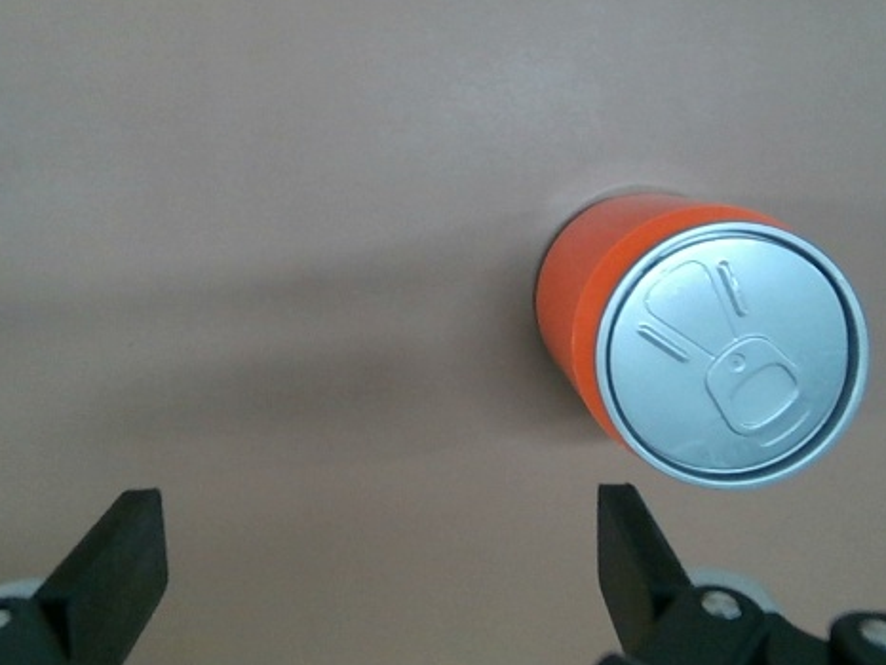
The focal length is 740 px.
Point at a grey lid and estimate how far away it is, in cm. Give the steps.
Position in the image: (732, 348)
Edges: (597, 354), (866, 354)
Size in the image = 866 − 597 = 269 px
Real size ≈ 16.2 cm
Distance = focal length × real size / size in the image = 740 × 16.2 / 269 = 44.6 cm
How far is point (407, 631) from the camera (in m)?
0.680
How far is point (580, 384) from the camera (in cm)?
48.3
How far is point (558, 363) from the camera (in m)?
0.642
